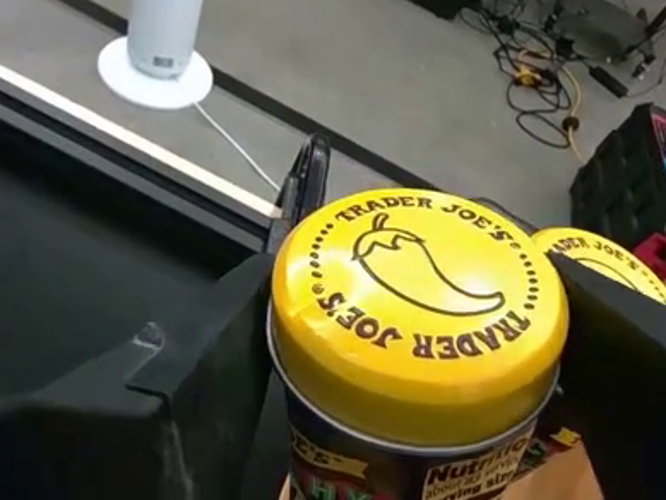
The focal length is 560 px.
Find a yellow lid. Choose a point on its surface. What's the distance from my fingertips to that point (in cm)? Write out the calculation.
Where the fingertips would meet: pixel (420, 283), depth ≈ 10.9 cm
Yellow lid: pixel (422, 312), depth ≈ 8.0 cm
Ahead = object depth − fingertip depth = 8.0 − 10.9 = -2.9 cm
Right of the fingertips ≈ -0.2 cm
Down from the fingertips ≈ -0.1 cm
Distance = √(ahead² + right² + down²) = √((-2.9)² + (-0.2)² + (-0.1)²) = 2.9 cm
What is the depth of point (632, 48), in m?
2.73
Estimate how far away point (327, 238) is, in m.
0.09
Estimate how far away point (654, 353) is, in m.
0.07
